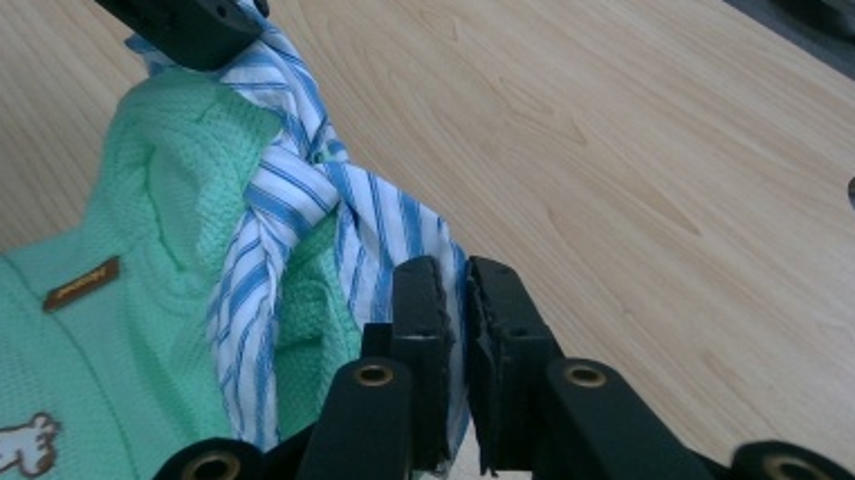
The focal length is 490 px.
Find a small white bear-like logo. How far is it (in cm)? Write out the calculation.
Location: (19, 445)
Edges: (12, 427), (30, 476)
Size in pixels = √((30 − 12)² + (476 − 427)²) = 52 px
Physical size ≈ 1.8 cm
Depth = focal length × physical size / size in pixels = 490 × 1.8 / 52 = 17.0 cm
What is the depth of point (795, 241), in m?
0.238
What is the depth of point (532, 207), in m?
0.233
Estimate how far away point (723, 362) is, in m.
0.204
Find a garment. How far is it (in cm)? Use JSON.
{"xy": [79, 395], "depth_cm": 17.3}
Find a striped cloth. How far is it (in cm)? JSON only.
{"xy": [306, 187], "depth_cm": 9.7}
